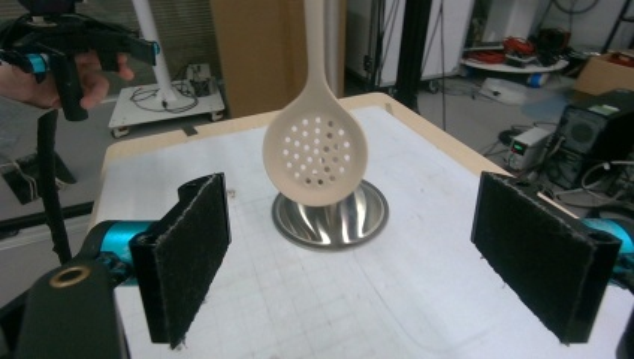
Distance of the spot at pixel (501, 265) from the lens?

8.5 centimeters

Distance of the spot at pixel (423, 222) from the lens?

39.2 centimeters

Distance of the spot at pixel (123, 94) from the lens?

225.4 centimeters

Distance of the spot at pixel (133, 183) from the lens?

47.8 centimeters

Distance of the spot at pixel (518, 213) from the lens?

7.9 centimeters

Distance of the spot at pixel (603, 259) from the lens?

5.8 centimeters

